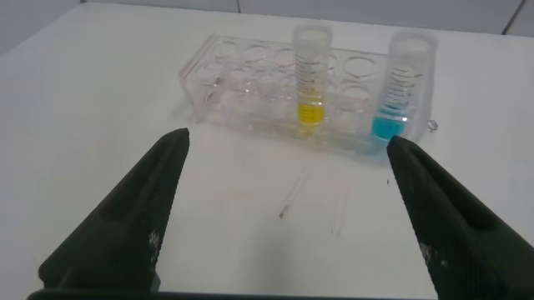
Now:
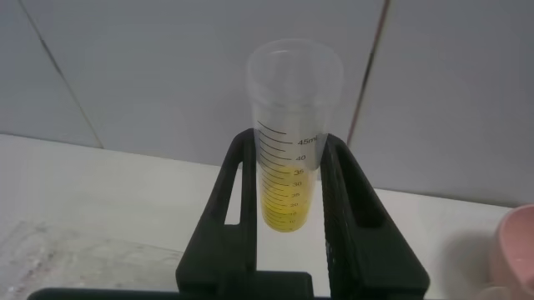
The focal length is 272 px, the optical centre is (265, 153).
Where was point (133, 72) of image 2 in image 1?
out of view
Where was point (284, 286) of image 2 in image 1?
on the gripper
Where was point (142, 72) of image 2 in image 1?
out of view
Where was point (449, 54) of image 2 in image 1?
out of view
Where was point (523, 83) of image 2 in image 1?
out of view
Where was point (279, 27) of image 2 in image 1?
out of view
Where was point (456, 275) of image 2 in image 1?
out of view
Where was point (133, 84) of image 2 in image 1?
out of view
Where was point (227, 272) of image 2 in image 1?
on the gripper
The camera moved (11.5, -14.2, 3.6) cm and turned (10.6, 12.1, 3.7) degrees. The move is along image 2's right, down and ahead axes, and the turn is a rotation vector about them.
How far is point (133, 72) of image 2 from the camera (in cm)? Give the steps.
In image 1: out of view, so can't triangulate
Estimated depth ~ 34.0 cm
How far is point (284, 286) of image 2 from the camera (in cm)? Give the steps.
In image 1: it moves with the camera, so can't triangulate
Estimated depth ~ 6.3 cm
